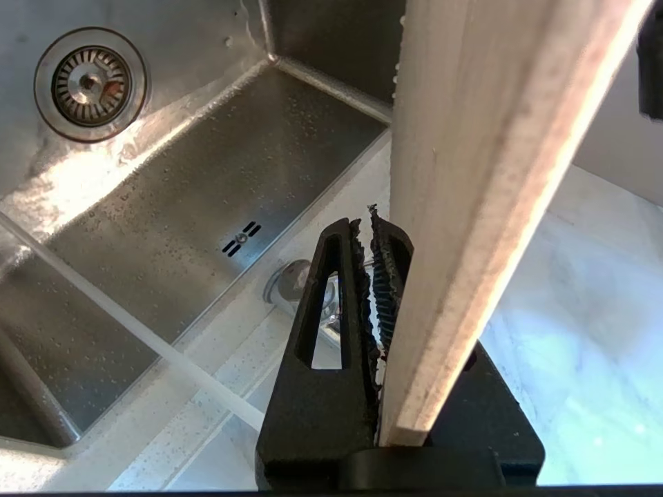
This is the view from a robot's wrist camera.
depth of point (591, 231)	24 inches.
farther of point (601, 134) and point (523, 353)	Point (601, 134).
distance from camera to point (258, 335)	20 inches.
distance between point (523, 353) and point (591, 231)	8 inches.
point (137, 267) distance from lens	19 inches.
